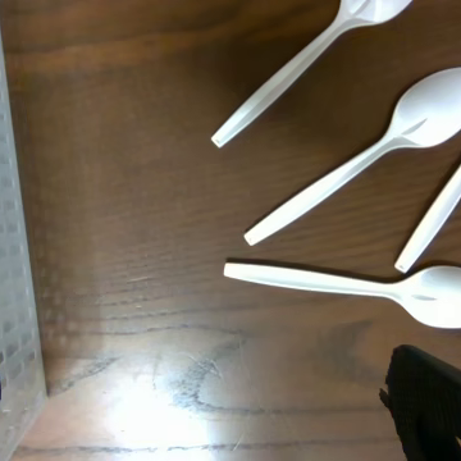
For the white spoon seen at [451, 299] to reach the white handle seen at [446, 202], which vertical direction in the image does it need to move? up
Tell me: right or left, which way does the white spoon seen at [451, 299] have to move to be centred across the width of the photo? left
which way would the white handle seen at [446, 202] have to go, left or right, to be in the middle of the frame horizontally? left
